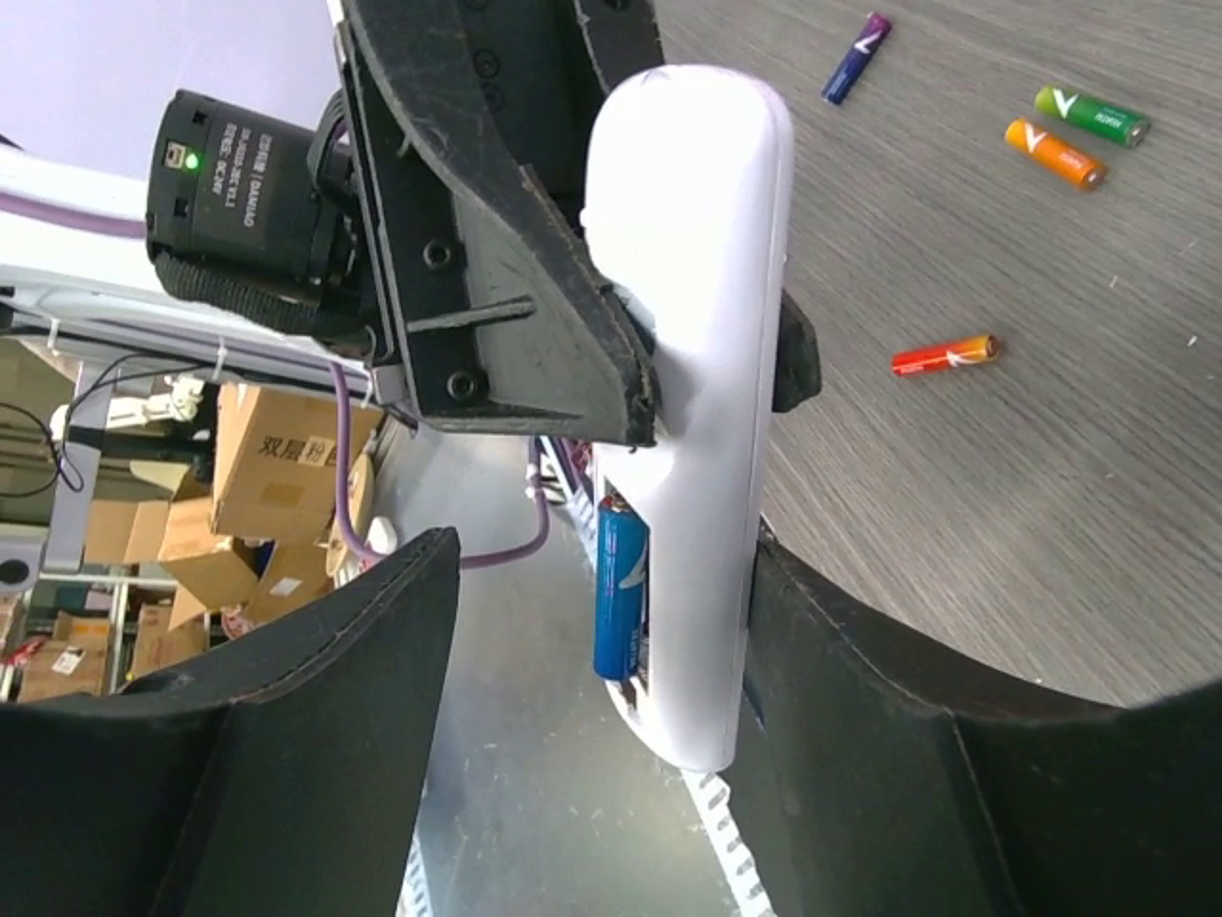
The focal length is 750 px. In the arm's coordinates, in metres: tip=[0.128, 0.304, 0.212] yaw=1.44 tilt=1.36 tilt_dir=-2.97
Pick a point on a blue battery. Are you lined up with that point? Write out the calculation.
Blue battery: pixel (854, 71)
Going straight down, the gripper lands at: (608, 549)
Gap right in the image ≈ -0.042 m, after correcting for the viewing angle (in raw pixels, the point is right of the landing spot)
Gap up in the image ≈ 0.270 m
Image right, in the arm's axes = (cos(yaw), sin(yaw)) = (cos(1.44), sin(1.44)) = (0.130, 0.991)
Image up, in the arm's axes = (-sin(yaw), cos(yaw)) = (-0.991, 0.130)
Move = gap right × image right + gap up × image up = -0.042 × (0.130, 0.991) + 0.270 × (-0.991, 0.130) = (-0.273, -0.007) m
New position = tip + move = (0.128, 0.304) + (-0.273, -0.007) = (-0.145, 0.297) m
Distance to move = √((-0.273)² + (-0.007)²) = 0.273 m
Lined up (within 0.02 m)? 0.273 ≥ 0.02, so no
